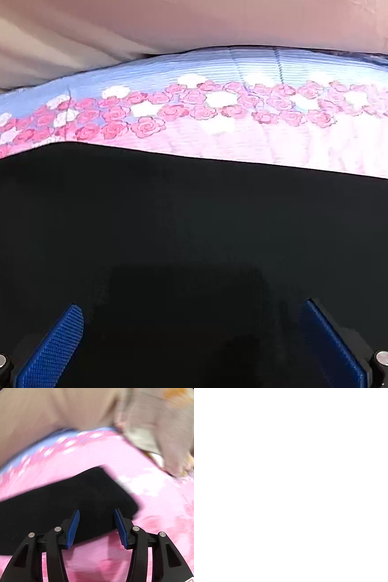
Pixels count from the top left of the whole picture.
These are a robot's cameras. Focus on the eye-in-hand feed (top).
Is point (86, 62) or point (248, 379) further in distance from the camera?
point (86, 62)

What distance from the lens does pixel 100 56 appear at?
375 mm

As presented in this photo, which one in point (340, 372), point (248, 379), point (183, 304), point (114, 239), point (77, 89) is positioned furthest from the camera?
point (77, 89)

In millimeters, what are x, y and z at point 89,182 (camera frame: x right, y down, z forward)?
(-76, -9, 191)

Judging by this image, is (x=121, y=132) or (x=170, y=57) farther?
(x=170, y=57)

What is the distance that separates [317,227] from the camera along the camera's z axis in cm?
17.0

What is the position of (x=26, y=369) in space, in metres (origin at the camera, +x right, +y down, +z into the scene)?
(-0.050, 0.050, 0.057)

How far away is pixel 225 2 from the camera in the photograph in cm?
28.5

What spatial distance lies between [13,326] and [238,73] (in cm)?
37.8

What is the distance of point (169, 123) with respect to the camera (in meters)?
0.281

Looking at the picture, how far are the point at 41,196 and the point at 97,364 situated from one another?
12.7 cm

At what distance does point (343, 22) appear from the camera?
0.303 m

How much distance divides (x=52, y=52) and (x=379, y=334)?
506 millimetres

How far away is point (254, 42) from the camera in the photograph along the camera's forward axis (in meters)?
0.369

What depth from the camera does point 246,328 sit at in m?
0.130

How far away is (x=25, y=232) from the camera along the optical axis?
166 millimetres

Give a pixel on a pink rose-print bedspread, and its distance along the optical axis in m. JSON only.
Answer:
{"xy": [279, 143], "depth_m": 0.252}

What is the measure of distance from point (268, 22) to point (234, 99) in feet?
0.462
